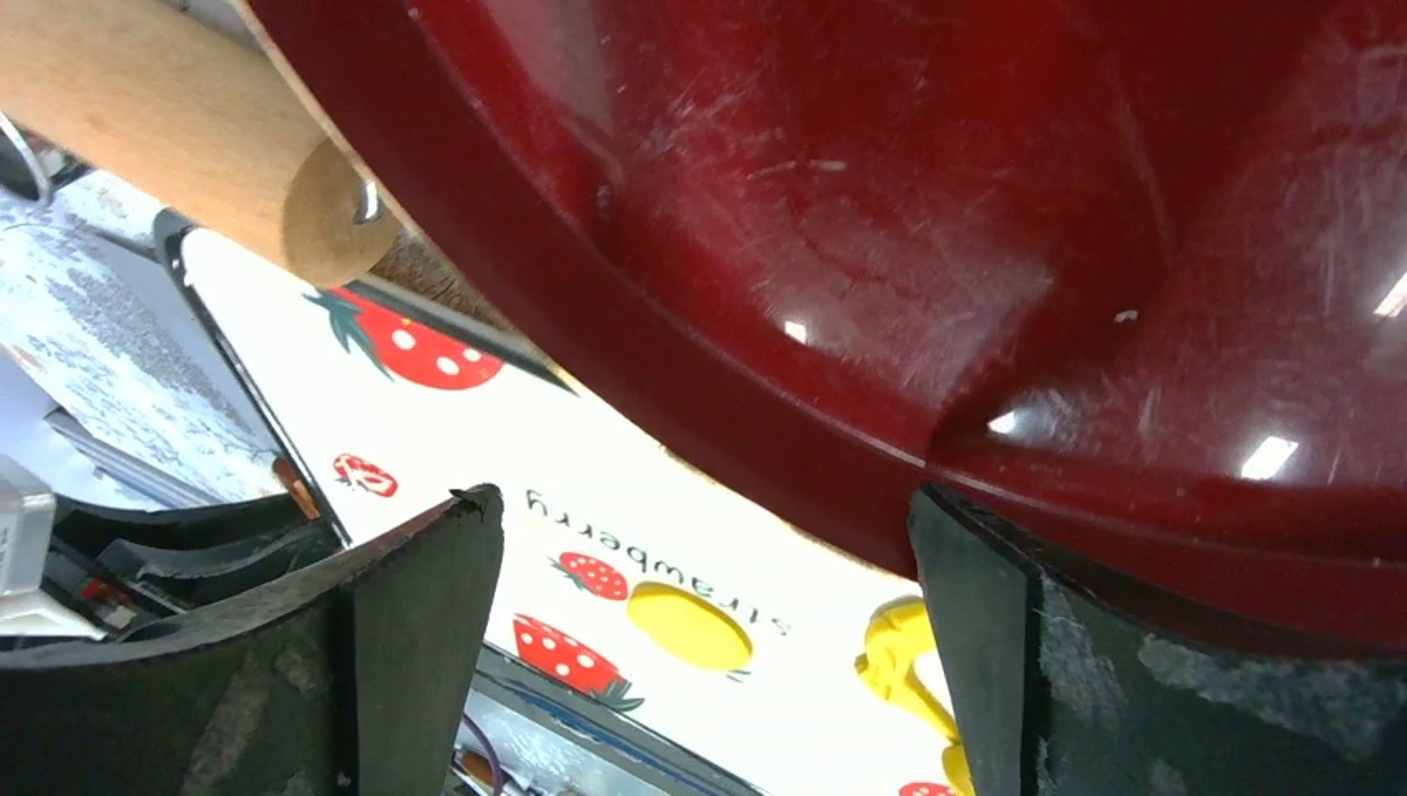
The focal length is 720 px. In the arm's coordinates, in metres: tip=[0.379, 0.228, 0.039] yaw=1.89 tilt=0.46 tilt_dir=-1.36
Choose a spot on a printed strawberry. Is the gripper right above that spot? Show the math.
Printed strawberry: pixel (555, 654)
Spot straight below the gripper: (765, 398)
Gap right in the image ≈ -0.109 m
Gap up in the image ≈ -0.247 m
Image right, in the arm's axes = (cos(yaw), sin(yaw)) = (cos(1.89), sin(1.89)) = (-0.314, 0.949)
Image up, in the arm's axes = (-sin(yaw), cos(yaw)) = (-0.949, -0.314)
Move = gap right × image right + gap up × image up = -0.109 × (-0.314, 0.949) + (-0.247) × (-0.949, -0.314) = (0.269, -0.026) m
New position = tip + move = (0.379, 0.228) + (0.269, -0.026) = (0.648, 0.202) m
Length of the move = √(0.269² + (-0.026)²) = 0.270 m
Lined up (within 0.02 m)? 0.270 ≥ 0.02, so no
